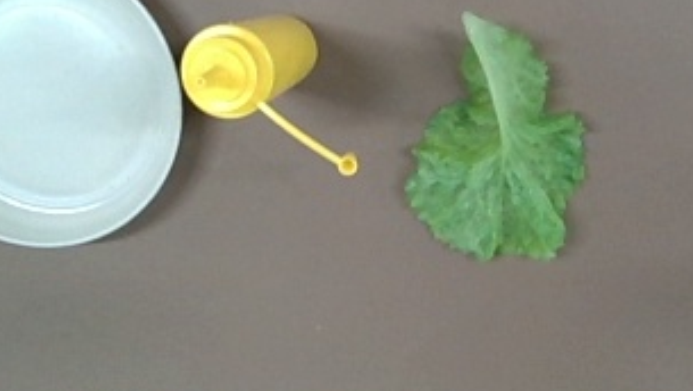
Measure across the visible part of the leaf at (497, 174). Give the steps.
Real span ~ 13.9 cm
Edge pixels: (467, 254), (540, 60)
Apparent span = sqrt((540 - 467)**2 + (254 - 60)**2) = 207 px
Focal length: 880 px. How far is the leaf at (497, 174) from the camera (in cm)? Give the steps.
Depth = focal length * real span / apparent span = 880 * 13.9 / 207 = 59.1 cm
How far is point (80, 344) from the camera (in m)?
0.626
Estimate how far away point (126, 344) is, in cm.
62.5
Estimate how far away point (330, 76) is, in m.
0.583
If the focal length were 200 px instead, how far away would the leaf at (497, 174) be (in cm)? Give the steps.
Depth = focal length * real span / apparent span = 200 * 13.9 / 207 = 13.4 cm
